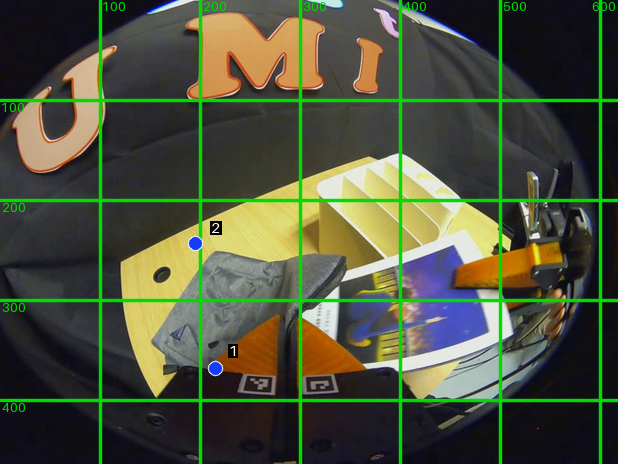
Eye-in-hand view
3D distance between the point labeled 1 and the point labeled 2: 52.8 cm
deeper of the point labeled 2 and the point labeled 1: the point labeled 2
